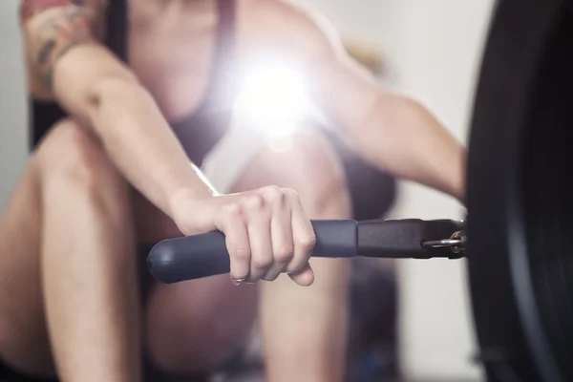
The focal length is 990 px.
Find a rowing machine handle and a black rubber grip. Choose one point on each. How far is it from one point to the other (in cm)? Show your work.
Rowing machine handle: at (328, 244), depth ≈ 70.7 cm
Black rubber grip: at (218, 254), depth ≈ 66.9 cm
Difference across the image ≈ 7.6 cm
Depth difference = 70.7 − 66.9 = 3.8 cm
Total distance = √(difference across the image² + depth difference²) = √(7.6² + 3.8²) = 8.5 cm
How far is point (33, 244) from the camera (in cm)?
100.2
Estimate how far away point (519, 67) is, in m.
0.628
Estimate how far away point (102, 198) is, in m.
0.973
